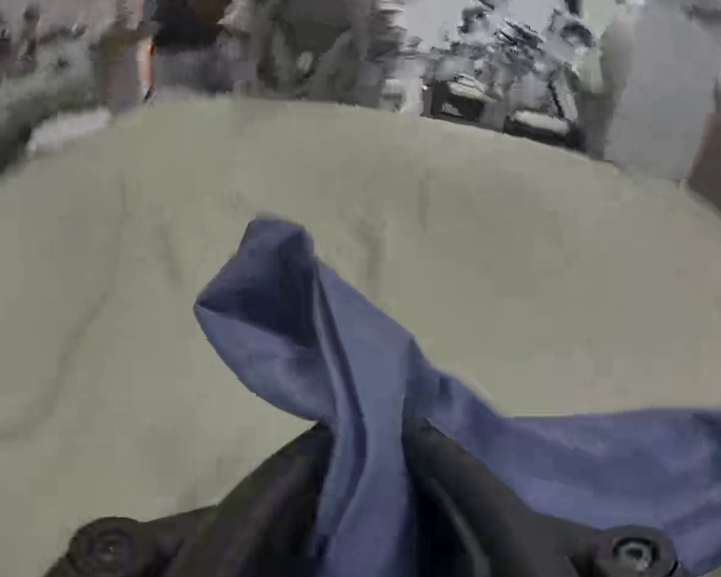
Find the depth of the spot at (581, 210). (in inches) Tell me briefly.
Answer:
The distance from the camera to the spot at (581, 210) is 21in.
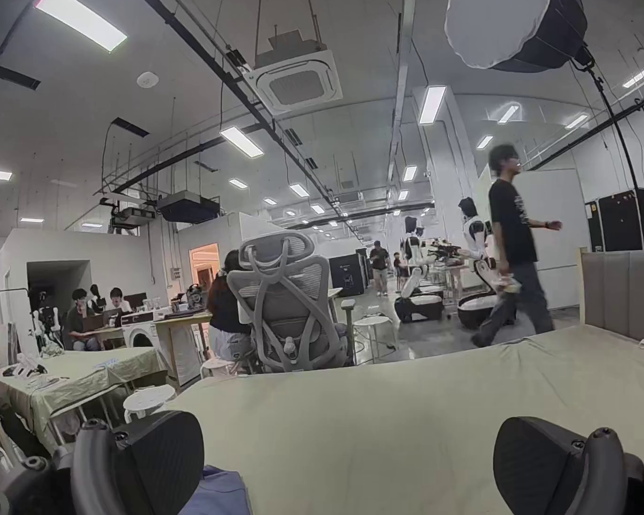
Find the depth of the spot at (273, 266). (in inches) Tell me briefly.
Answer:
The distance from the camera to the spot at (273, 266) is 47in.
